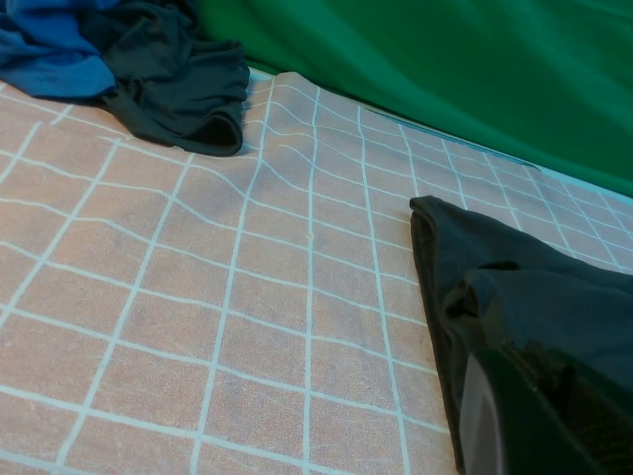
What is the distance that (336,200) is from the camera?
0.455m

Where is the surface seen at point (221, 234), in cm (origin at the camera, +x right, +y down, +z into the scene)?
(-5.9, -0.2, 36.6)

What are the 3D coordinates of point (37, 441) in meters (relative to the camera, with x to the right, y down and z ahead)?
(-0.103, 0.076, 0.217)

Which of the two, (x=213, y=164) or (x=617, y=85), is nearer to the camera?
(x=213, y=164)

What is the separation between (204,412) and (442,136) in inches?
18.49

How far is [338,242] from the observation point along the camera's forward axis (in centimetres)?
40.7

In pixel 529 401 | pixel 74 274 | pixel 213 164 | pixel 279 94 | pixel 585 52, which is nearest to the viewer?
pixel 529 401

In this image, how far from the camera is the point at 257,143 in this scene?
0.480 metres

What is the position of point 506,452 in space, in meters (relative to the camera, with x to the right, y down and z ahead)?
(0.027, 0.031, 0.087)

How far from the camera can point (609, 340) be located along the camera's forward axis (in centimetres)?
36.0

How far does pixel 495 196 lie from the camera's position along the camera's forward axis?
0.563 metres

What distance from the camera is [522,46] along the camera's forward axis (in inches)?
24.15

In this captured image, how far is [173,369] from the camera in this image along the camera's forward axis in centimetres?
26.8

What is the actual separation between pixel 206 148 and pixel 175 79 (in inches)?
4.17

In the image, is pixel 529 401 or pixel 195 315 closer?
pixel 529 401

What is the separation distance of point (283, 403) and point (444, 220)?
0.701 ft

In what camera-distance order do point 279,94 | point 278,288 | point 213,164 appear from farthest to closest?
point 279,94 → point 213,164 → point 278,288

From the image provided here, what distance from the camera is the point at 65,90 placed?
42.1 cm

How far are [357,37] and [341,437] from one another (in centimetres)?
44.5

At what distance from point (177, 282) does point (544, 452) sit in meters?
0.254

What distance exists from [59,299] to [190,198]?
0.120m

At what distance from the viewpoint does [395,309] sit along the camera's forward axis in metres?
0.370

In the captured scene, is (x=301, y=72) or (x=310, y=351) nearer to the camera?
(x=310, y=351)
